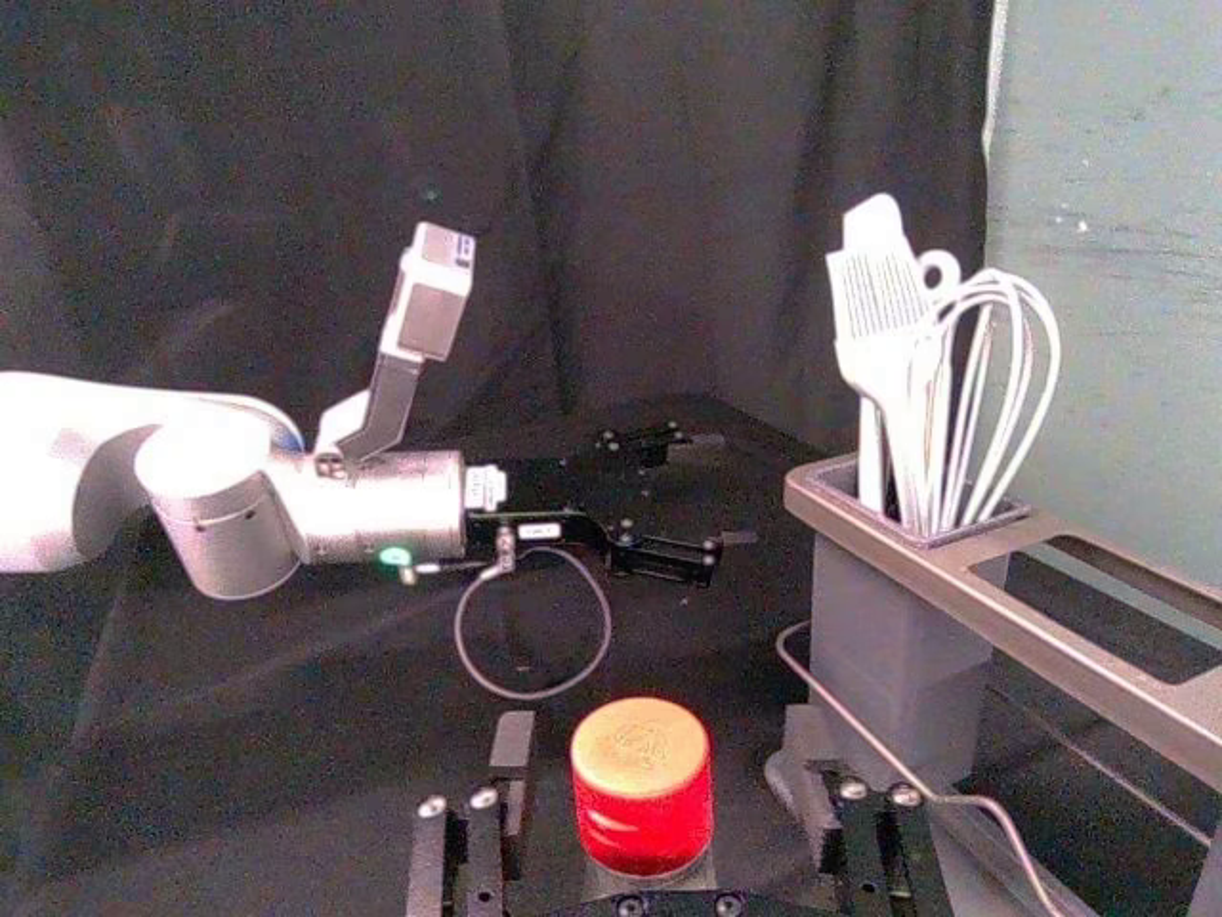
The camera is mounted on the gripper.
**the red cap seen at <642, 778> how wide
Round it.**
About 3 centimeters.

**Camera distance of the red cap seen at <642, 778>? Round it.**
It's roughly 15 centimeters from the lens.

